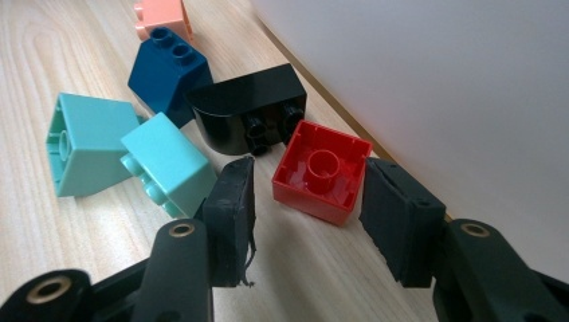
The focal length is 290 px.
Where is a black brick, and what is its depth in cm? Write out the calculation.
Location: (244, 114)
Edge pixels: (201, 129), (307, 99)
Size in the image = sqrt((307 - 201)^2 + (129 - 99)^2) = 110 px
Physical size: about 4.7 cm
Distance from the camera = focal length * physical size / size in the image = 290 * 4.7 / 110 = 12.4 cm
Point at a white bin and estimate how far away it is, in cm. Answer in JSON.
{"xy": [435, 81], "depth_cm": 8.4}
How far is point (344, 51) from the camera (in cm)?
11.4
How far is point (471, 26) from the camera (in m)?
0.07
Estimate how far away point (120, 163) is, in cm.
12.4
